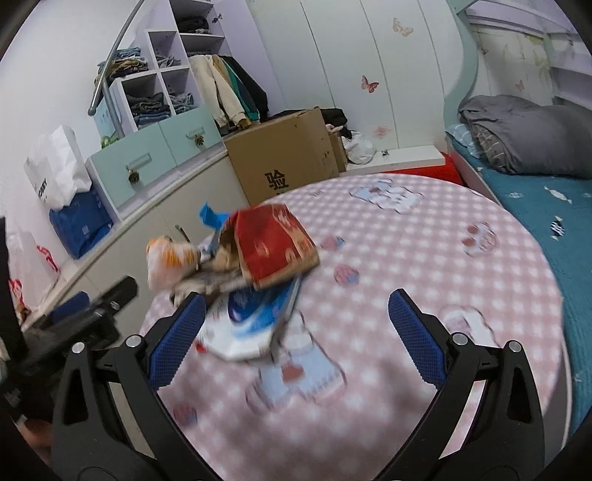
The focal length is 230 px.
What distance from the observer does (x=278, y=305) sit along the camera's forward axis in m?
0.213

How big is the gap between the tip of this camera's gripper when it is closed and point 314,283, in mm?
131

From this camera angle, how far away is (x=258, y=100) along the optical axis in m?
1.266

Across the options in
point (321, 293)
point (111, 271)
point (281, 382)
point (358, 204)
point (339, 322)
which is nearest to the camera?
point (281, 382)

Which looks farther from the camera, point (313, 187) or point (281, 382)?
point (313, 187)

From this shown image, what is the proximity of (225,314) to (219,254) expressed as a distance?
69 millimetres

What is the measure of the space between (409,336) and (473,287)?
0.487 feet

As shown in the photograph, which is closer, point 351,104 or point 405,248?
point 405,248

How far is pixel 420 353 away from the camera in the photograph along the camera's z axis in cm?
7.2

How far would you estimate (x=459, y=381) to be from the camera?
44mm

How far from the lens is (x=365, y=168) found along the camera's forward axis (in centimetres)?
132.6

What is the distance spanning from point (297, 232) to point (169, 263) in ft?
0.480

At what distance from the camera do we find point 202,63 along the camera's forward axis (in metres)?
1.001

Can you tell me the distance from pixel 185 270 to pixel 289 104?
62.82 inches

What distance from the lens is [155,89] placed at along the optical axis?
0.834 m

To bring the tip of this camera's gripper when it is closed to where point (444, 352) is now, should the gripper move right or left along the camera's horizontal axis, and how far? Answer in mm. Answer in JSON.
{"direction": "right", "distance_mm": 51}

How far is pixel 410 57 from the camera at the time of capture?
1.045m

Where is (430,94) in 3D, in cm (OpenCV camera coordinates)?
(89.5, -89.8, 115.0)

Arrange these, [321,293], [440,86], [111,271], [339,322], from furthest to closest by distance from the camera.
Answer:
[440,86], [111,271], [321,293], [339,322]

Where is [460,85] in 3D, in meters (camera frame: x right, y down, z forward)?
(1.102, -0.960, 1.007)

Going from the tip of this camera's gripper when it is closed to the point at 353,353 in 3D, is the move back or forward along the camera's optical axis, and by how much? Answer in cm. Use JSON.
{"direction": "forward", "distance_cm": 3.9}

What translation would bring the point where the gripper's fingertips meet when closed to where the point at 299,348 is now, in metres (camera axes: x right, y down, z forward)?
(0.001, 0.074, 0.060)

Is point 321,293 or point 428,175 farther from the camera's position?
point 428,175

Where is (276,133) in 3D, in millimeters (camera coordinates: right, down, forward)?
(-91, -425, 960)

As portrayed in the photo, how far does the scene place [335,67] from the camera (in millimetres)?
1257

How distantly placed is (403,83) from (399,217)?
55.47 inches

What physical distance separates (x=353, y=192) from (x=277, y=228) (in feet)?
0.709
